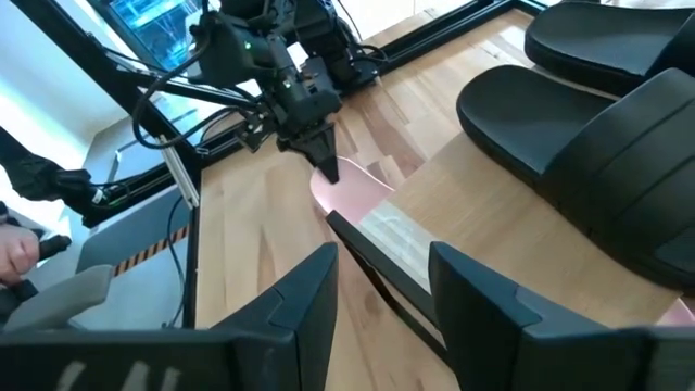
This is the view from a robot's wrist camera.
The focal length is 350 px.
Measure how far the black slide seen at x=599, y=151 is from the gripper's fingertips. I estimate 6.8 inches.
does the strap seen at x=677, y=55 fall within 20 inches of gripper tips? Yep.
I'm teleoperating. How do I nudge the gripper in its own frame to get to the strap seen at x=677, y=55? Move the gripper 8.2 inches to the right, 2.4 inches up and 6.3 inches forward.
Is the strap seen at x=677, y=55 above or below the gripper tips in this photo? In the photo, the strap seen at x=677, y=55 is above the gripper tips.
